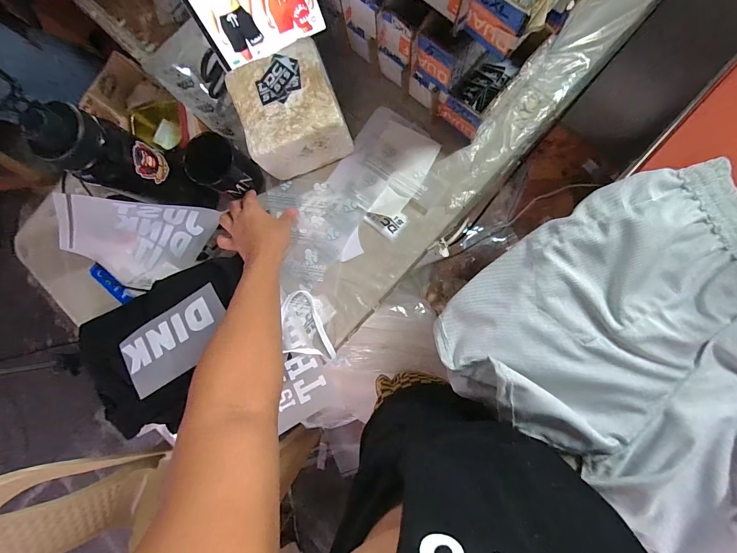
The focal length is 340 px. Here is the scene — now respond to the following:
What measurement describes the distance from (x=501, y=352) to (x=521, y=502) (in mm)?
165

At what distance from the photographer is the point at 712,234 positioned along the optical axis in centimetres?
35.8

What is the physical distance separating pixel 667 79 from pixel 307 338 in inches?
42.59

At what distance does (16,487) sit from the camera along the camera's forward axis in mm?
672

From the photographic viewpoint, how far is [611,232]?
0.366 metres

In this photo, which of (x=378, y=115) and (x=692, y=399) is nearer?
(x=692, y=399)

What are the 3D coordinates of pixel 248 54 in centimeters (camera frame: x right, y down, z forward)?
(-17.0, -31.5, 48.4)

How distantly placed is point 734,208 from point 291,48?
22.43 inches

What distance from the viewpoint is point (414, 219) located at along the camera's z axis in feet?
1.775

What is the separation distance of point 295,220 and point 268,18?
0.278 m

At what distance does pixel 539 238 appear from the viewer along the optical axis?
0.408m

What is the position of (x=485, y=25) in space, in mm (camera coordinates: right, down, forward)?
(126, -270, 367)

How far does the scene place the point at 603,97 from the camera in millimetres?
1076

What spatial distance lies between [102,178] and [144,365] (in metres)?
0.283

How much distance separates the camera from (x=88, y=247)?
599 millimetres

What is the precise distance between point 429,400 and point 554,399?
0.171 meters

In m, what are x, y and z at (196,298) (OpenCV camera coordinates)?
(-0.265, 0.035, 0.526)

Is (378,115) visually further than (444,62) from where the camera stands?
Yes

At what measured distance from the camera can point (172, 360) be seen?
52.8 cm

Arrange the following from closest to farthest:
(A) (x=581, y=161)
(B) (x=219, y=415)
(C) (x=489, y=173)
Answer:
(B) (x=219, y=415)
(C) (x=489, y=173)
(A) (x=581, y=161)

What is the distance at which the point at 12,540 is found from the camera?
0.695m

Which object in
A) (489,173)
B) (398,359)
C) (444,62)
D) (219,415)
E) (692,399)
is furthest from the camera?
(398,359)

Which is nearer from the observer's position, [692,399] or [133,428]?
[692,399]
